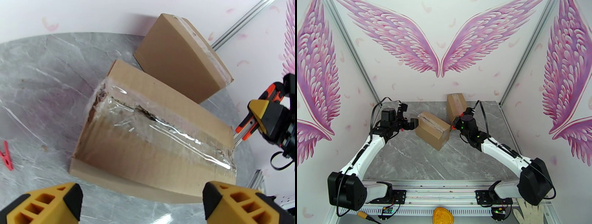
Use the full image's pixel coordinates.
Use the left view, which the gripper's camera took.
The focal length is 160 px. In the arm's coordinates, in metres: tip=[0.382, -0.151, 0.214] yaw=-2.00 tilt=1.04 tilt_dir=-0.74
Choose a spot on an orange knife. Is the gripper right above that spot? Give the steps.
Orange knife: at (244, 128)
Going straight down, the gripper lands at: (92, 187)
Offset right in the picture ≈ 0.215 m
Offset up in the picture ≈ 0.090 m
Picture right, in the arm's axes = (cos(yaw), sin(yaw)) = (cos(-2.00), sin(-2.00)) = (-0.416, -0.909)
Picture up, in the arm's axes = (-sin(yaw), cos(yaw)) = (0.909, -0.416)
Move = offset right × picture right + offset up × picture up = 0.215 × (-0.416, -0.909) + 0.090 × (0.909, -0.416) = (-0.008, -0.233) m
New position = tip + move = (0.382, -0.151) + (-0.008, -0.233) = (0.374, -0.384) m
Distance to move = √((-0.008)² + (-0.233)²) = 0.233 m
Lined up (within 0.02 m)? 0.233 ≥ 0.02, so no
